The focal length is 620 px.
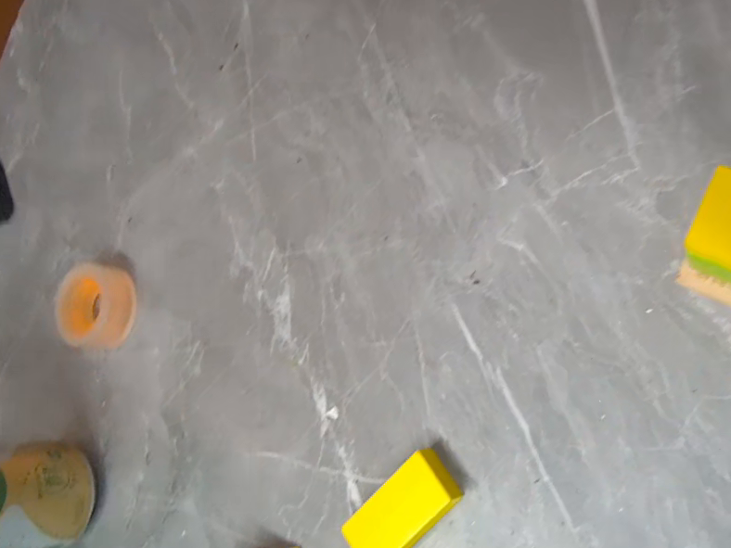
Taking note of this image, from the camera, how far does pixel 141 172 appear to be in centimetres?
48.1

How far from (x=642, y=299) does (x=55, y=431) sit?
40.7 centimetres

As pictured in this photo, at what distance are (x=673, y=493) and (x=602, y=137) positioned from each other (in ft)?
0.540

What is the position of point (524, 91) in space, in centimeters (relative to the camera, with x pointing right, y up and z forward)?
(8.4, 8.9, 32.7)

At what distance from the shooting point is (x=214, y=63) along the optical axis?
459mm

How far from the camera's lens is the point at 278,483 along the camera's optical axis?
37.7 cm

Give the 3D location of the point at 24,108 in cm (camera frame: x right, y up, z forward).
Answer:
(-23.8, 11.0, 56.4)

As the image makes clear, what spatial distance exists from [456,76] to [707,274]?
0.178 meters

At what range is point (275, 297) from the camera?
1.311 ft

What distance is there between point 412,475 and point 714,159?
205mm

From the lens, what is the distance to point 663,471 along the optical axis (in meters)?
0.254

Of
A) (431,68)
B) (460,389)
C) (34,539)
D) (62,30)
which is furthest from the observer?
(62,30)

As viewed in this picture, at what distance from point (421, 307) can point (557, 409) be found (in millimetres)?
92

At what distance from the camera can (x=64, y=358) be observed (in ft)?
1.629

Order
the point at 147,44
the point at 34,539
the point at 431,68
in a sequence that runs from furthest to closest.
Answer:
the point at 147,44 → the point at 34,539 → the point at 431,68

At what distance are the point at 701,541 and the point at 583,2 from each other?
0.255m

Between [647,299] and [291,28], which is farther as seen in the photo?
[291,28]

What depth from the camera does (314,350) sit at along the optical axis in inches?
14.85

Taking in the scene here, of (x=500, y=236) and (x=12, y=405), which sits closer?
(x=500, y=236)

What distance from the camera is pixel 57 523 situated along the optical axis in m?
0.430

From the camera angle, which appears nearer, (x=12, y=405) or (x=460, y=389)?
(x=460, y=389)

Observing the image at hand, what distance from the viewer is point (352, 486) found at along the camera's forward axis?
0.348 meters

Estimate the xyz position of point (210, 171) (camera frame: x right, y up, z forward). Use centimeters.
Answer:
(-9.0, 5.8, 44.5)
